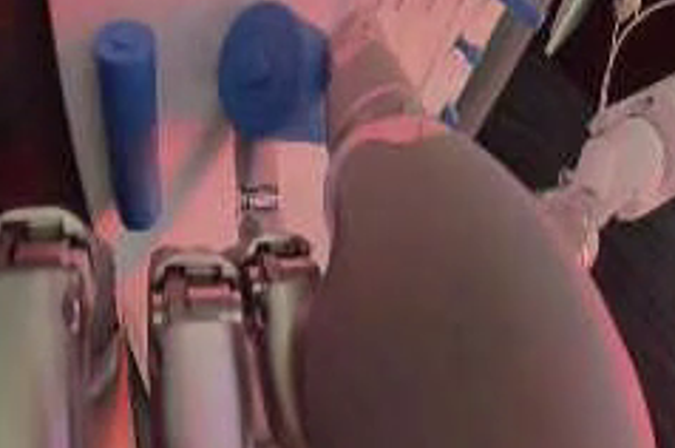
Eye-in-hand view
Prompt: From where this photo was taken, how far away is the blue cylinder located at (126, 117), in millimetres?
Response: about 77 mm

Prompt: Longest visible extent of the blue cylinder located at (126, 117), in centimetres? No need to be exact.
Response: about 5 cm

